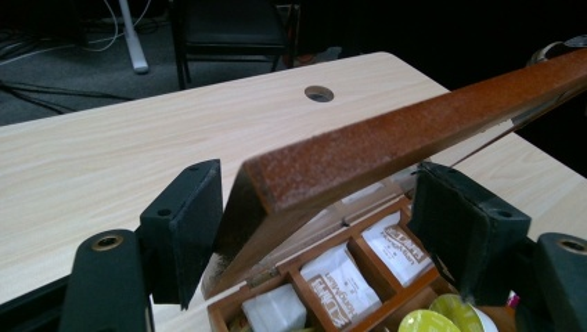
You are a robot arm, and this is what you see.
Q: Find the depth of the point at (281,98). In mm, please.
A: 471 millimetres.
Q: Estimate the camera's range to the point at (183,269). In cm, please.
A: 7 centimetres.
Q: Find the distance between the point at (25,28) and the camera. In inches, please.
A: 58 inches.
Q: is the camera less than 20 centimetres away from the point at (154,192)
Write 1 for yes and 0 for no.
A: 0
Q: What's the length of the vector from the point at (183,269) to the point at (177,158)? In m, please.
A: 0.31 metres.
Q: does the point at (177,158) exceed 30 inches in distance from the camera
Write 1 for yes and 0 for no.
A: 0
